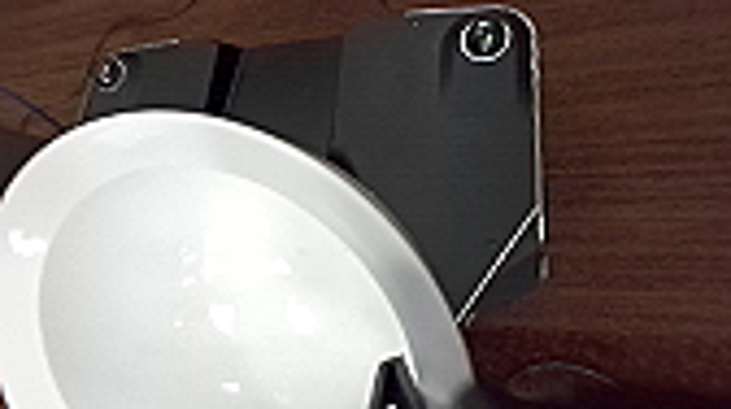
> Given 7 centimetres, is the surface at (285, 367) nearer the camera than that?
Nope.
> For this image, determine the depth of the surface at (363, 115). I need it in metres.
0.465 metres.
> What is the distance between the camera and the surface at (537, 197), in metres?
0.393 metres.
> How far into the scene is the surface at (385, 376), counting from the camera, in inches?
4.6 inches.
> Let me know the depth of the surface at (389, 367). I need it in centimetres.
12.2 centimetres.
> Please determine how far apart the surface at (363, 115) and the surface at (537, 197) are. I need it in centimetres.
21.3 centimetres.
